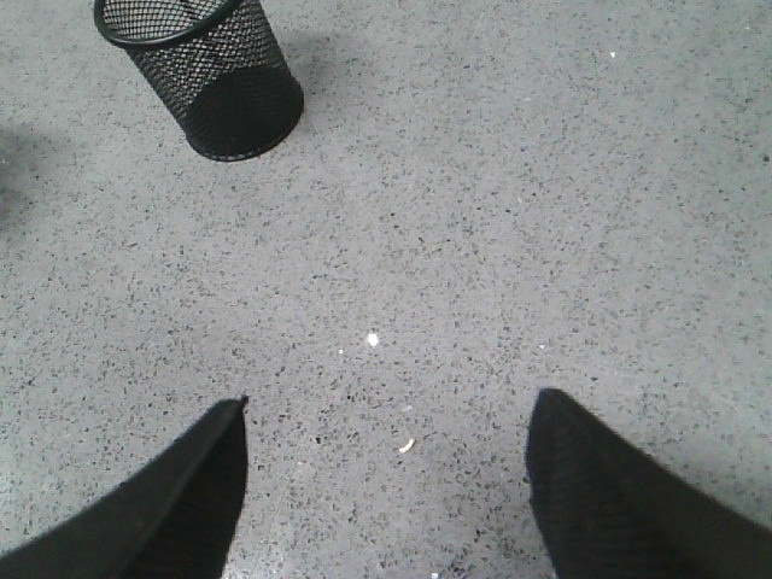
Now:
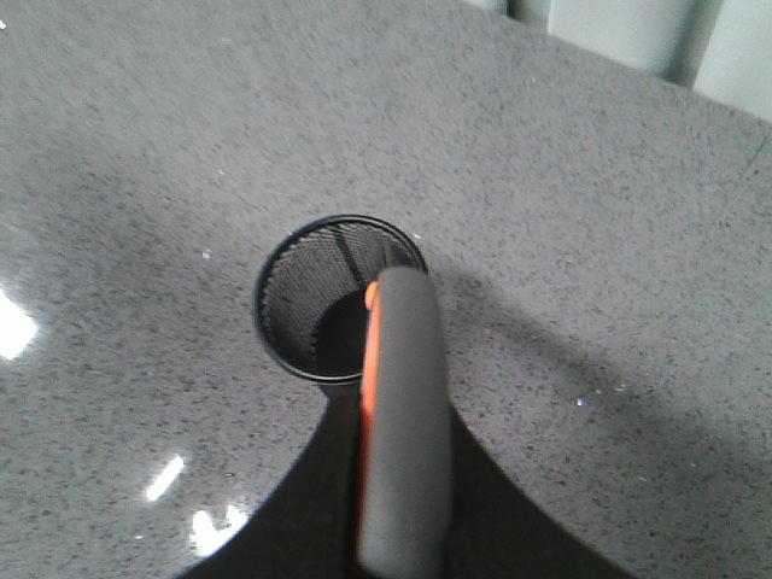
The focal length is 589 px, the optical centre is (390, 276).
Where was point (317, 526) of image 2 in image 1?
on the gripper
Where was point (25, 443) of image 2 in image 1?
out of view
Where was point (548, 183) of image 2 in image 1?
out of view
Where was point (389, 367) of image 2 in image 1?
moved
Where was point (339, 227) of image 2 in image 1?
out of view
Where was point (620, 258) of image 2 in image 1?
out of view
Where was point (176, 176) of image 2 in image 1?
[36, 58]
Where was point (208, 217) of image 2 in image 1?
[70, 76]
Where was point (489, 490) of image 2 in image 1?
on the gripper
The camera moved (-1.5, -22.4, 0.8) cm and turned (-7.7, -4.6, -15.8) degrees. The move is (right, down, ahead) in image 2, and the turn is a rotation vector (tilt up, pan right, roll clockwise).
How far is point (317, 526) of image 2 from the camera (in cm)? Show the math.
In image 1: it moves with the camera, so can't triangulate
Depth ~ 7.1 cm
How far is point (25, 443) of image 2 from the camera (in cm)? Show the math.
In image 1: out of view, so can't triangulate
Depth ~ 38.1 cm
